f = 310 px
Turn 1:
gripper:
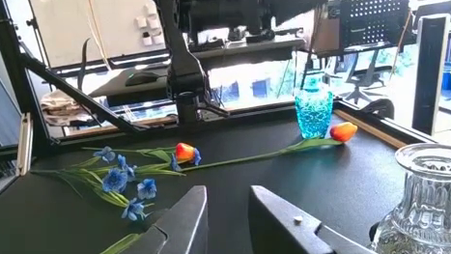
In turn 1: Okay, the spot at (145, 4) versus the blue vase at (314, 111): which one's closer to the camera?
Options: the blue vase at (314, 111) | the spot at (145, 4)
the blue vase at (314, 111)
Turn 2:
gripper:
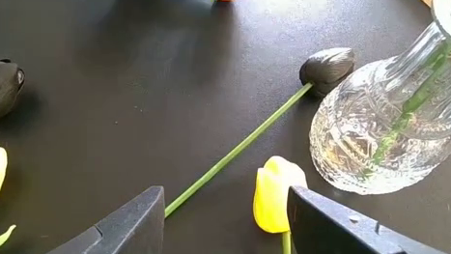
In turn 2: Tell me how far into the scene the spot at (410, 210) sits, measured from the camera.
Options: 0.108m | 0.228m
0.228m
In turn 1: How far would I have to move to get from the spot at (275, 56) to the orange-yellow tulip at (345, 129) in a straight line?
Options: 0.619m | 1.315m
0.619m
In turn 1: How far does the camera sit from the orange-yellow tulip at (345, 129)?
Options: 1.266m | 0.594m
0.594m
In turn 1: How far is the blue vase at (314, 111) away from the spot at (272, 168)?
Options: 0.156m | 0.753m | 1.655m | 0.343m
0.156m
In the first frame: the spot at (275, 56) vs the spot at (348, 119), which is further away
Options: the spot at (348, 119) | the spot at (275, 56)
the spot at (275, 56)
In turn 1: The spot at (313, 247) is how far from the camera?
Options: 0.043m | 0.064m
0.064m
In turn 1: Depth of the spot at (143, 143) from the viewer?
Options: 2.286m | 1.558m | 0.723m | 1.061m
0.723m
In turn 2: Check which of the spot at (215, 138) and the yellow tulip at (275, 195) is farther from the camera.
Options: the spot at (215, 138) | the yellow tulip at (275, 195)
the spot at (215, 138)
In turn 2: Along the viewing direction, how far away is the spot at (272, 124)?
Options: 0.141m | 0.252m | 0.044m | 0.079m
0.252m
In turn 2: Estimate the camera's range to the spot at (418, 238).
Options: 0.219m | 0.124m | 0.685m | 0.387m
0.219m
